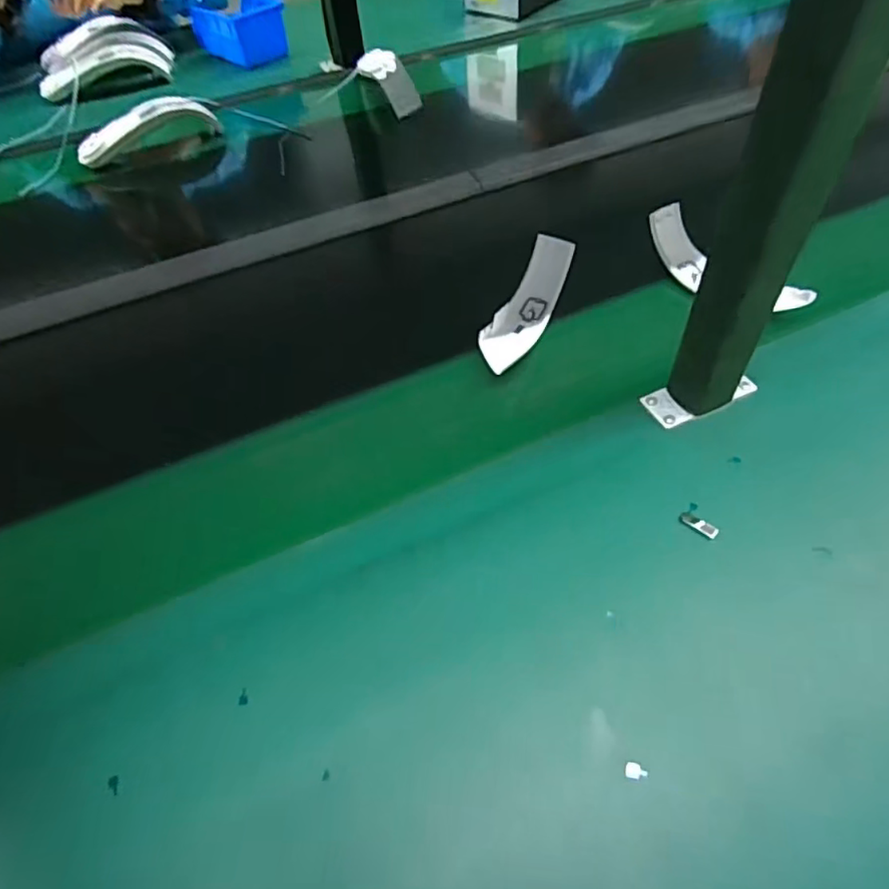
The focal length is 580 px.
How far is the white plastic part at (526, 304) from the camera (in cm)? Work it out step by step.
Edge pixels: (571, 241), (492, 373)
Real size ~ 15.2 cm
Size in the image = sqrt((571 - 492)**2 + (373 - 241)**2) = 154 px
Distance = focal length * real size / size in the image = 580 * 15.2 / 154 = 57.2 cm
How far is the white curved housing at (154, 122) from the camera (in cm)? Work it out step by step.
Edge pixels: (77, 152), (215, 113)
Real size ~ 21.3 cm
Size in the image = sqrt((215 - 77)**2 + (152 - 113)**2) = 143 px
Distance = focal length * real size / size in the image = 580 * 21.3 / 143 = 86.4 cm
